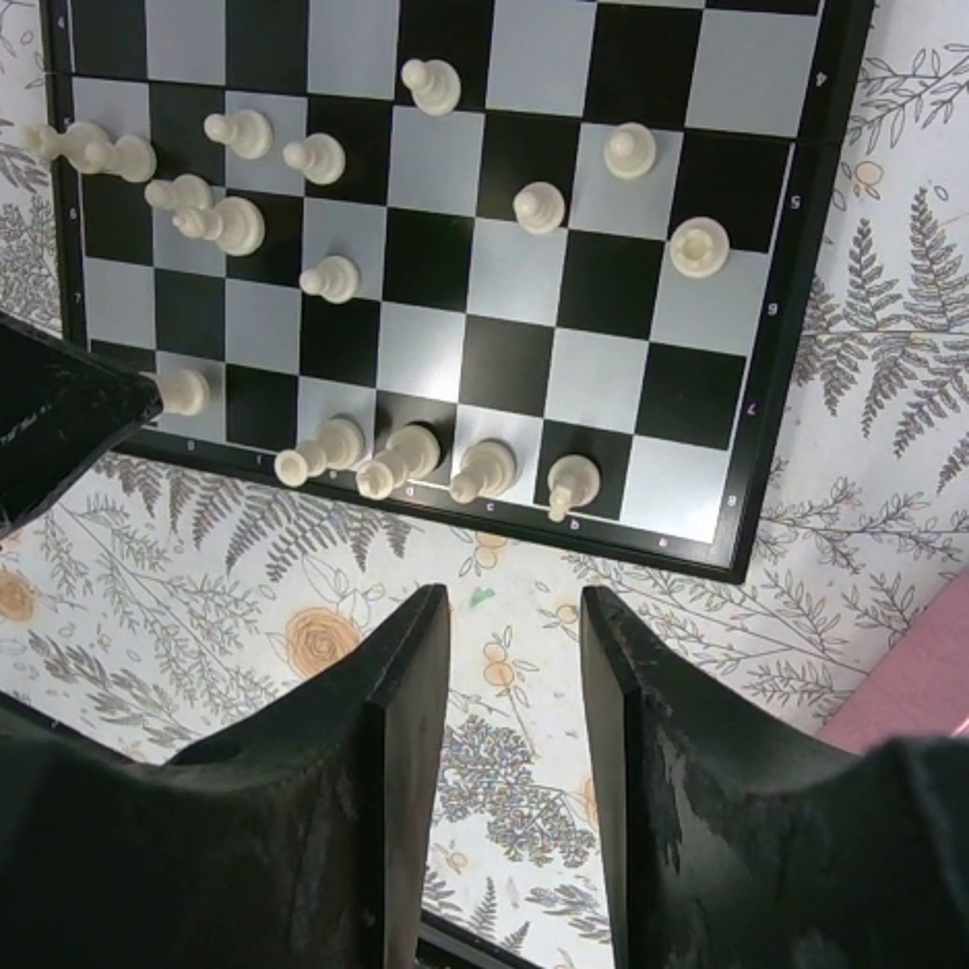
Q1. For the gripper to line itself up with the cream-white rook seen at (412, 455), does it need to move left or right?
[A] left [B] right
A1. [A]

Q2. Is a 200 mm forward movement of the gripper going to overshoot the cream-white rook with the fingertips?
[A] No [B] Yes
A2. [B]

Q3. In camera-relative terms, what left/right, up/down and forward/back movement carries the cream-white rook seen at (412, 455) to the position of the board seen at (567, 341)?
[A] 54 mm to the left / 37 mm up / 15 mm back [B] 54 mm to the right / 37 mm up / 15 mm back [C] 54 mm to the right / 37 mm down / 15 mm back [D] 54 mm to the left / 37 mm down / 15 mm back
A3. [B]

